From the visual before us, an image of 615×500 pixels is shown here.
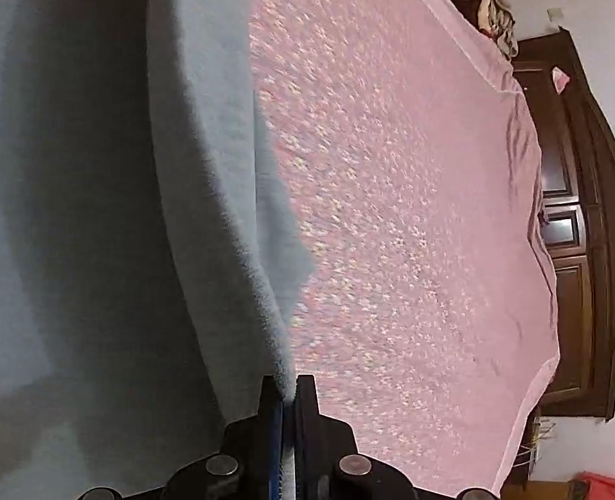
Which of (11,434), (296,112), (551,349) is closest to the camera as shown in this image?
(11,434)

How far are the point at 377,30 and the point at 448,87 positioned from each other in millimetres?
378

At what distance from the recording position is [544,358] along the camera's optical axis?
1.56 metres

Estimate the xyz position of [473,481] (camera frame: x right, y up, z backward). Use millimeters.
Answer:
(376, -501, -703)

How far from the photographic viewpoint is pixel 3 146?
0.14 metres

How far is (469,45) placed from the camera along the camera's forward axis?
121.9 cm

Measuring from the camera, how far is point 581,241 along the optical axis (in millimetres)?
1790

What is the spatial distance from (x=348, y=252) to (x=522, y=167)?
147.8 centimetres

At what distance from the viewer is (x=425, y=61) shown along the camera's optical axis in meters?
0.73

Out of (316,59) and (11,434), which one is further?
(316,59)

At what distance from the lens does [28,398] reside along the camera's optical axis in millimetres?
139

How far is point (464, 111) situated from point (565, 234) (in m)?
1.39

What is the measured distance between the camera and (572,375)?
1.83 metres

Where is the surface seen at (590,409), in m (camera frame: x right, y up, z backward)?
(1.745, -0.919, -1.787)

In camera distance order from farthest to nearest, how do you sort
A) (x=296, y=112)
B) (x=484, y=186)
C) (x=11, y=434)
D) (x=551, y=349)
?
(x=551, y=349), (x=484, y=186), (x=296, y=112), (x=11, y=434)

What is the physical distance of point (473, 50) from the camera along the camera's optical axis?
126.9 cm

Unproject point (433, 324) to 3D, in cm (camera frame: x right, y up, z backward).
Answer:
(18.5, -10.7, -54.6)

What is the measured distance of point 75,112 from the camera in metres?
0.17

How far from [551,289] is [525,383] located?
1.873ft

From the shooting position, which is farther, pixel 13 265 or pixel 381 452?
pixel 381 452

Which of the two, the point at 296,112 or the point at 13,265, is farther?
the point at 296,112

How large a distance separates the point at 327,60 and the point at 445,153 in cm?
38.6

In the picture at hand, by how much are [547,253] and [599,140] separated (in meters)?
0.77
